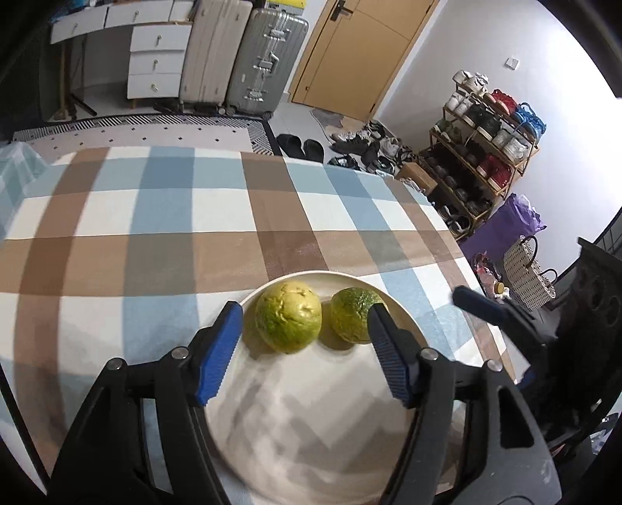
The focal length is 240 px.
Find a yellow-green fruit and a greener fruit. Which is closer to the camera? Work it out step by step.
Yellow-green fruit: pixel (289, 317), depth ≈ 15.8 cm
Greener fruit: pixel (352, 315), depth ≈ 18.5 cm
Compare the depths: 15.8 < 18.5
Closer: yellow-green fruit
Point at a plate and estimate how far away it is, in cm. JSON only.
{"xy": [311, 427], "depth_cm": 15.0}
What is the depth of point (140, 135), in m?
1.008
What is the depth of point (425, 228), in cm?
41.1
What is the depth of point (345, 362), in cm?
19.7
